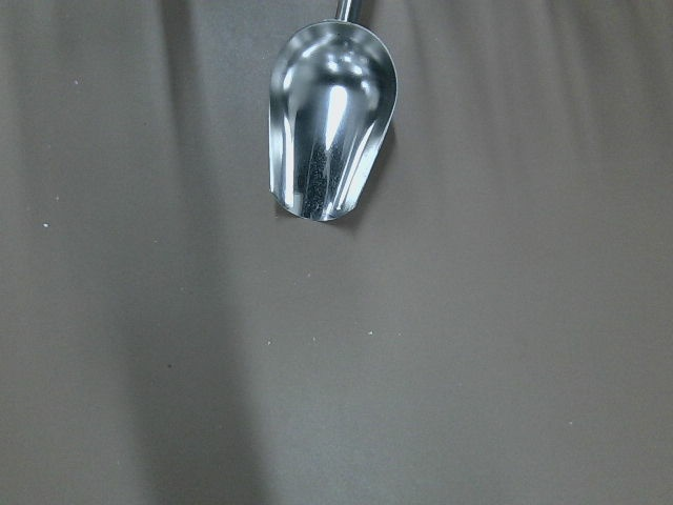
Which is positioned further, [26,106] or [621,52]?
[621,52]

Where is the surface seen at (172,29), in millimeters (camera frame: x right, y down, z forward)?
(-136, -182, 400)

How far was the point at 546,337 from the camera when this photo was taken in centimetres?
40.1

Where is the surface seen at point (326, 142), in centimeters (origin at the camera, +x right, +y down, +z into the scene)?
(-0.9, -8.4, 37.5)

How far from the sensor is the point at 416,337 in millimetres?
395

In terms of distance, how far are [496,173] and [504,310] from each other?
0.377 feet

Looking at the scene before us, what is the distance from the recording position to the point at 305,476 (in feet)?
1.25

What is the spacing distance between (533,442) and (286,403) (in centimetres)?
20.3

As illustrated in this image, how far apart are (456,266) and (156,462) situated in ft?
0.93

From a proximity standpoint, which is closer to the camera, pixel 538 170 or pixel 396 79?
pixel 396 79

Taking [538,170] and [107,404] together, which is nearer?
[107,404]

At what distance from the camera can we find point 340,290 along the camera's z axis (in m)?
0.39

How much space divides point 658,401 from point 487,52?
326mm

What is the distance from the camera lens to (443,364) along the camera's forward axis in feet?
1.29

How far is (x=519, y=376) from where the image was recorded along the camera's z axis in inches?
15.65

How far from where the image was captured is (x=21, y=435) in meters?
0.37

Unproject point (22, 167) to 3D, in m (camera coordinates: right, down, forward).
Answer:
(-0.251, -0.066, 0.386)

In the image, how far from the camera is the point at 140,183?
0.39 metres

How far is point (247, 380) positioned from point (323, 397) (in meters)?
0.06

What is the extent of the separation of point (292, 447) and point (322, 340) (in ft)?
0.28

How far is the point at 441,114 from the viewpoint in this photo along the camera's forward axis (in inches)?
16.05
